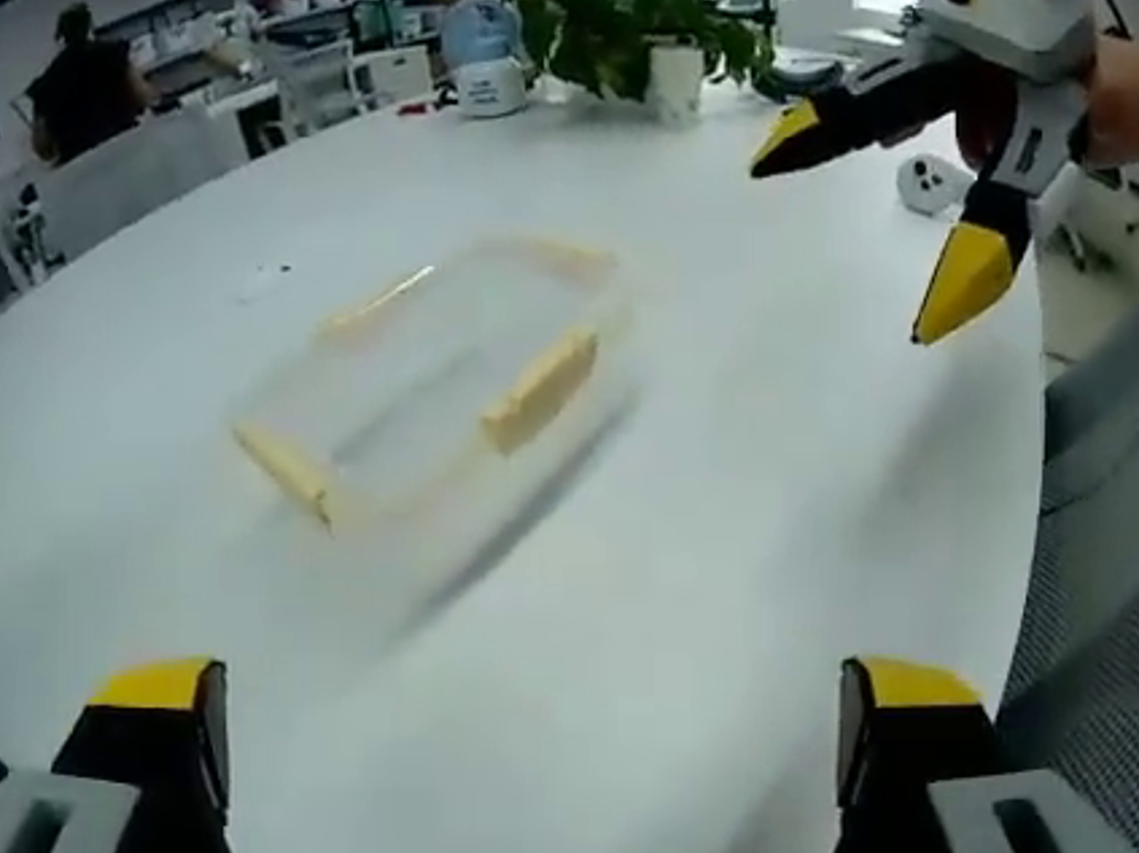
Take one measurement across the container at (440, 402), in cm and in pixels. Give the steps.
True span ≈ 12.6 cm
Edge pixels: (368, 301), (545, 486)
Span in the image = √((545 − 368)² + (486 − 301)²) = 256 px
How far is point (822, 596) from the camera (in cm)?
20.2
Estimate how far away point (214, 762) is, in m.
0.068
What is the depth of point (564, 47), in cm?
71.1
